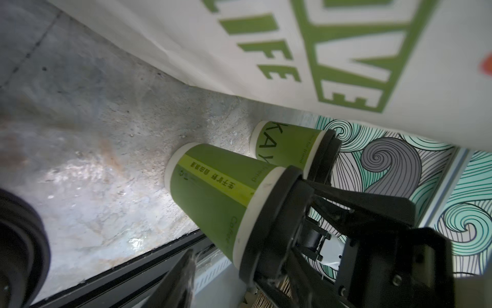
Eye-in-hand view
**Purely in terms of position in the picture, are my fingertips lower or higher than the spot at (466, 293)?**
Higher.

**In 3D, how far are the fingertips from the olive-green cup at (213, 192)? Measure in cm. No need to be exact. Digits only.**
5

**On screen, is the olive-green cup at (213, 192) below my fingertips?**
No.

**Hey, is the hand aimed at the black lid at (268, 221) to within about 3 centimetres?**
Yes.

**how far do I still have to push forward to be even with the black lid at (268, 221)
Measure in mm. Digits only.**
15

